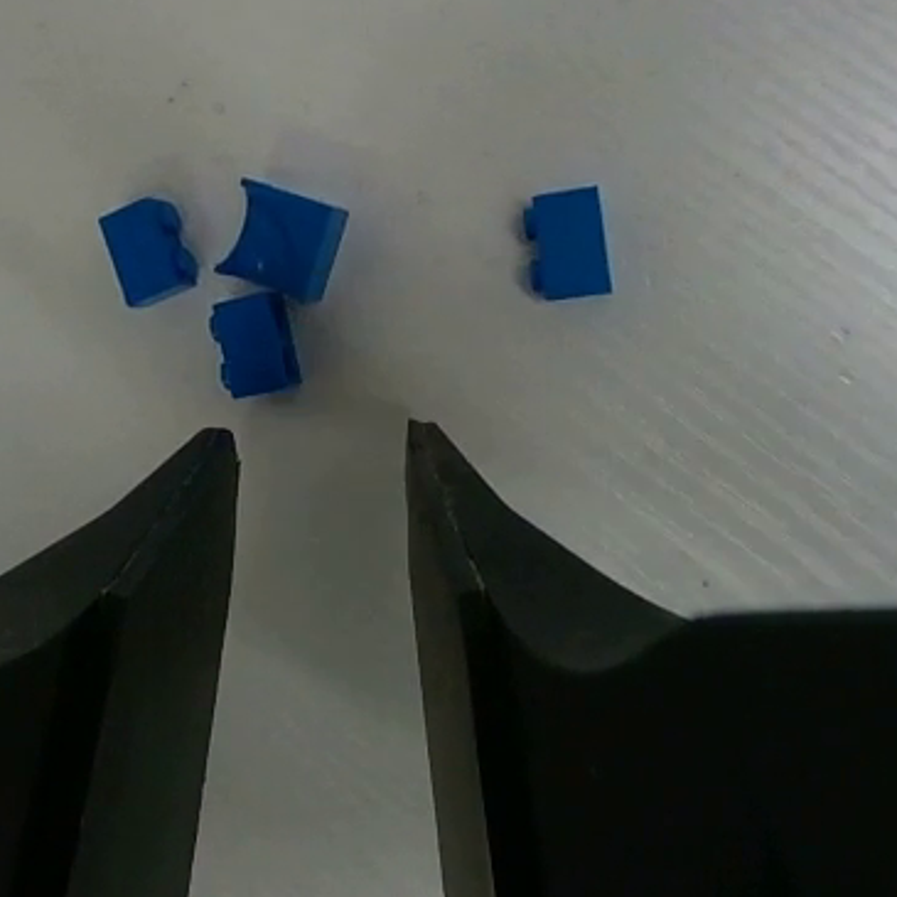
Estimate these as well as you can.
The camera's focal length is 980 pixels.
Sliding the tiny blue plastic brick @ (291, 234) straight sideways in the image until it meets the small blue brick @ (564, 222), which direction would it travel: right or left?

Right.

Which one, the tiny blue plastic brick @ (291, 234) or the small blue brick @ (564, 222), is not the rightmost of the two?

The tiny blue plastic brick.

